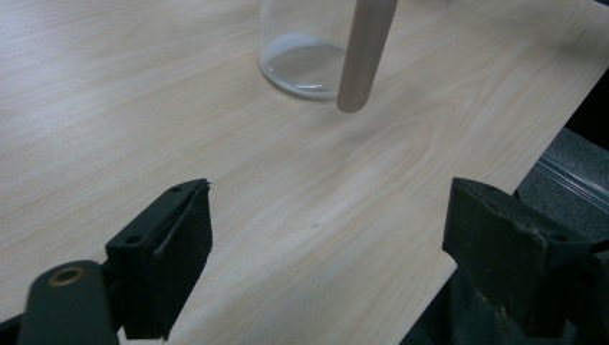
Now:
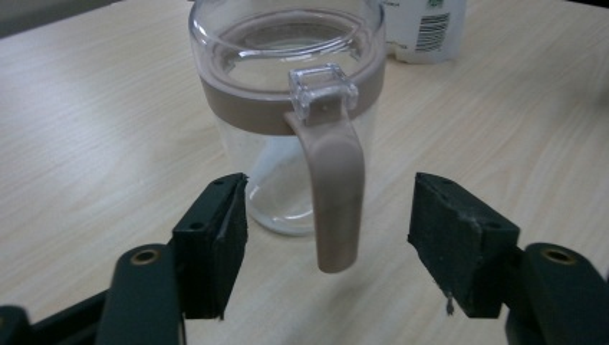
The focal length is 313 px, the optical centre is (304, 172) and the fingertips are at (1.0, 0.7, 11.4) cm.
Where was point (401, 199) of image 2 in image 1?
[397, 87]
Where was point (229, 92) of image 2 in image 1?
out of view
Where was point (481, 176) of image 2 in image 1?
[463, 81]
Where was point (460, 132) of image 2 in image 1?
[448, 51]
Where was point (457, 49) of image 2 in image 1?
out of view
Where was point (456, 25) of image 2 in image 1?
out of view
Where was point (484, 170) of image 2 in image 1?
[466, 78]
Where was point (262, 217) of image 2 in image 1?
[280, 81]
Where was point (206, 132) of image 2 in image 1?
[225, 17]
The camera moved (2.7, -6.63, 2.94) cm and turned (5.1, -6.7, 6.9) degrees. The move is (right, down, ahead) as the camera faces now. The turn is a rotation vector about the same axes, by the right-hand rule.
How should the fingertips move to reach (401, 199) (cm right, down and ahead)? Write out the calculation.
In image 1: (397, 87)
Lens distortion: small
Without the rotation = (397, 87) rotated by (-5.1, 6.7, -6.9) degrees = (426, 101)
Parallax in y = 101 - 199 = -98 px
Pixels from centre = 101 - 172 = -71 px
Depth = (focal length * move down - pixels from centre * move ahead) / parallax = (313 * (-6.63) - (-71) * 2.94) / (-98) = (-2075.19 - (-208.74)) / (-98) = -1866.45 / (-98) = 19.0 cm
Right of the camera = (x - centre x) * depth / focal length = (401 - 304) * 19.0 / 313 = 5.9 cm
Down from the camera = (y - centre y) * depth / focal length = (199 - 172) * 19.0 / 313 = 1.6 cm
Offset = (right, down, depth) - fingertips = (5.9, 1.6, 19.0) - (1.0, 0.7, 11.4) = (4.9, 0.9, 7.6) cm
Between the fingers? no
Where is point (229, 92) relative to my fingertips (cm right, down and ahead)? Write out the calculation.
In image 1: out of view, so can't triangulate
Depth by eye ~ 12.5 cm
Right of the camera = (x - centre x) * depth / focal length = (229 - 304) * 12.5 / 313 = -3.0 cm
Down from the camera = (y - centre y) * depth / focal length = (92 - 172) * 12.5 / 313 = -3.2 cm
Offset = (right, down, depth) - fingertips = (-3.0, -3.2, 12.5) - (1.0, 0.7, 11.4) = (-4.0, -3.9, 1.1) cm
Between the fingers? no
